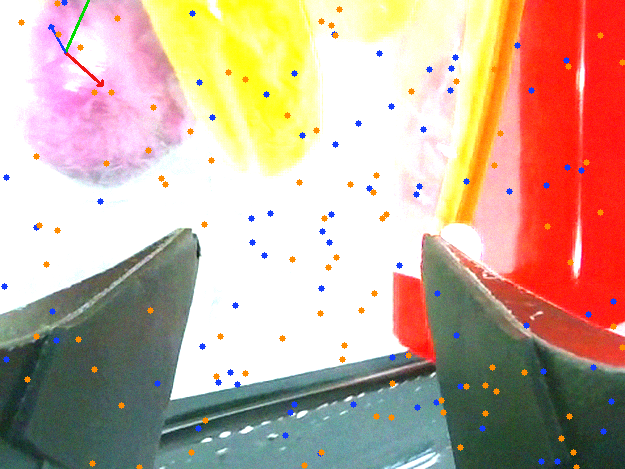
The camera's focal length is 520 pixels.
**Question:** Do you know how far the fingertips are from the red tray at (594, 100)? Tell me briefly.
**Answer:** It's 17.4 in.

